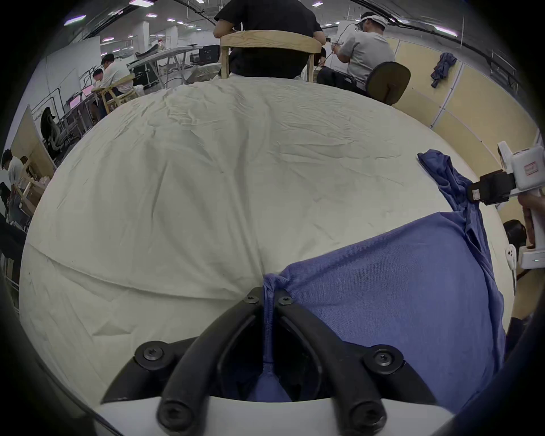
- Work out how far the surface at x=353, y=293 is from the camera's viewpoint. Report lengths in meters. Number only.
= 0.126
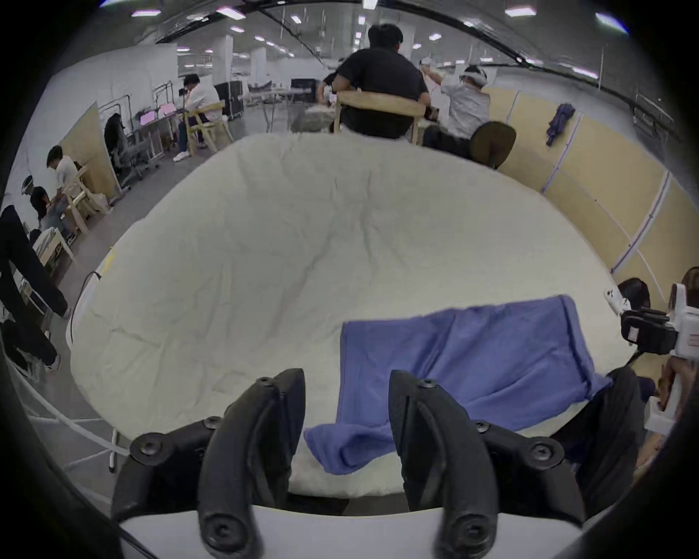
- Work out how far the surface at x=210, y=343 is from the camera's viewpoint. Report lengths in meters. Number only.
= 0.204
